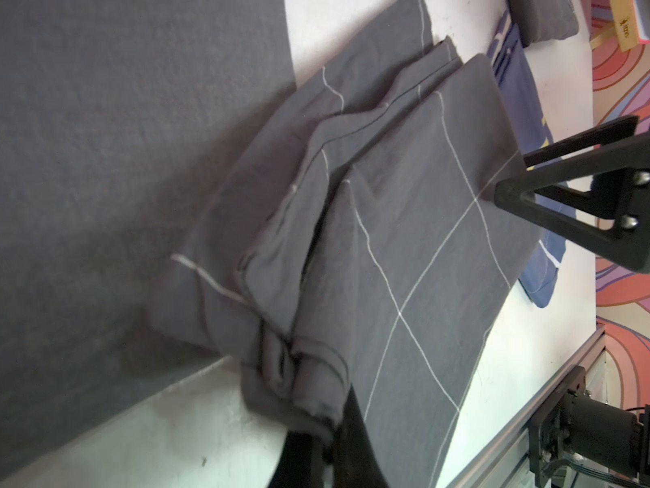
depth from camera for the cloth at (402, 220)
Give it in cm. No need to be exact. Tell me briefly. The camera sees the cloth at (402, 220) at a depth of 14cm.
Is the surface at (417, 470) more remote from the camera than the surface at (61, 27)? Yes.
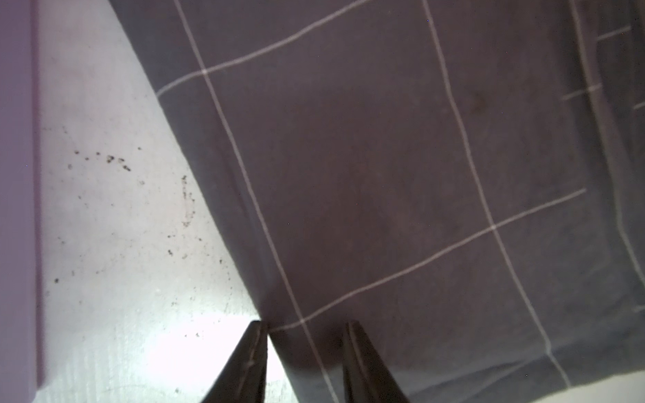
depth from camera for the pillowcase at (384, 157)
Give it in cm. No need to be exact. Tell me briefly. The camera sees the pillowcase at (384, 157) at a depth of 9cm.
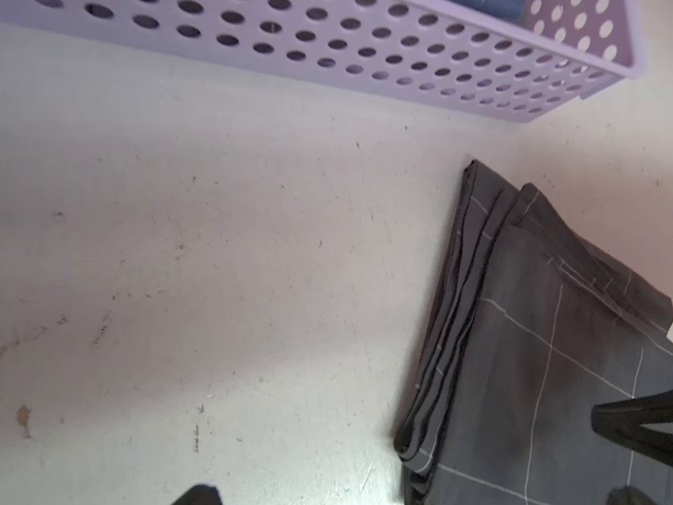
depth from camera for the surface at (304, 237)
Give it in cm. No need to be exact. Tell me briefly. The camera sees the surface at (304, 237) at a depth of 21cm.
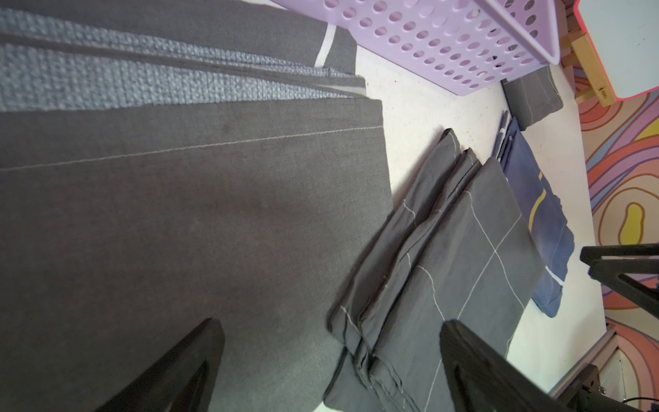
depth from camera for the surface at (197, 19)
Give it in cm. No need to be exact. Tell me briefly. The camera sees the surface at (197, 19) at a depth of 13cm.
